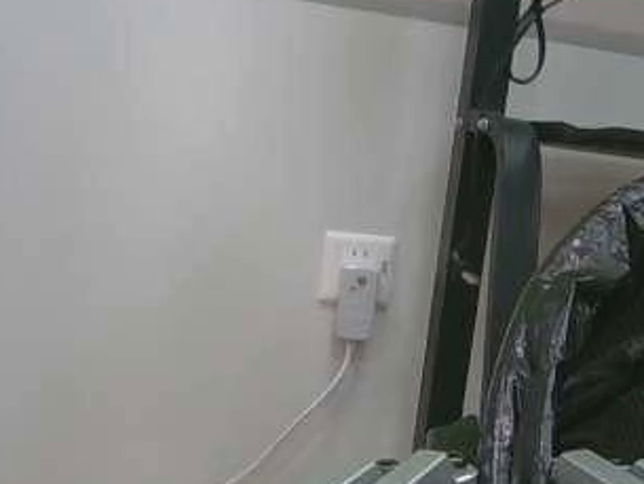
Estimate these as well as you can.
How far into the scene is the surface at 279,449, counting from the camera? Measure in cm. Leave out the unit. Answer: 102.2
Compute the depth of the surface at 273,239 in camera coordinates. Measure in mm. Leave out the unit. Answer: 983
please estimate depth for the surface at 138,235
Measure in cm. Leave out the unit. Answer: 96.6
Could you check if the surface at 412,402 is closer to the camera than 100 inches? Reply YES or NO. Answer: YES.
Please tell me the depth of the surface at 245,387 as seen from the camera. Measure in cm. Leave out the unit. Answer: 100.6
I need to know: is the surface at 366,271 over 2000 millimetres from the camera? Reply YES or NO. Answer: NO.
